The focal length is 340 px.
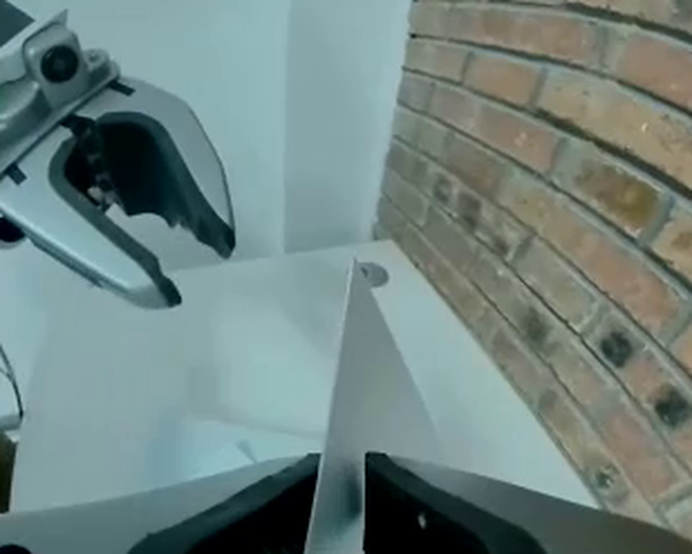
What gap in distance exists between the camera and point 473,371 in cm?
42.4

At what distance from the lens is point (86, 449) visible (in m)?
0.30

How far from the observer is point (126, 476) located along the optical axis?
0.28 m

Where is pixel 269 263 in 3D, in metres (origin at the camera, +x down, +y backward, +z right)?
(-0.023, -0.565, -0.128)

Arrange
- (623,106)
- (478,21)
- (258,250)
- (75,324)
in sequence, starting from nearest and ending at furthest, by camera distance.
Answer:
(623,106), (478,21), (75,324), (258,250)

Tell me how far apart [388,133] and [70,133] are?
56.6 cm

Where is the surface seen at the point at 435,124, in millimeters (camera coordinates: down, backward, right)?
(-231, -485, 135)

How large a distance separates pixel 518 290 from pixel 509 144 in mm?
174

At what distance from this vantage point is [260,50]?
1.547ft

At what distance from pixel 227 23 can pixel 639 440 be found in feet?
2.40

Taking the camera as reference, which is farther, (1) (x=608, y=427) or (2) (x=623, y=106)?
(1) (x=608, y=427)

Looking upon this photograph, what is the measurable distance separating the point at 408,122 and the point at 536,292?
35.6cm

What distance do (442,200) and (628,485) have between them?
1.425ft

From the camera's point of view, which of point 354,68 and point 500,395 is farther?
point 354,68

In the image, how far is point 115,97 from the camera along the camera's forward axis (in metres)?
0.14

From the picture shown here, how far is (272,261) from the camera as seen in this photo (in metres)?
0.57

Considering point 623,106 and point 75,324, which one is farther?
point 75,324

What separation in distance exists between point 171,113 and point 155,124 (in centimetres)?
1.2

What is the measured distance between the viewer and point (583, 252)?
0.986 ft

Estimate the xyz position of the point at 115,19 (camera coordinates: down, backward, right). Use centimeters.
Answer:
(-38.1, -37.4, -33.3)

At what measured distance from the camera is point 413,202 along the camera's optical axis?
0.57 meters

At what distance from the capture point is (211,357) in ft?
1.34

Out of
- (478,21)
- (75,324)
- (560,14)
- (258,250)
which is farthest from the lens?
(258,250)
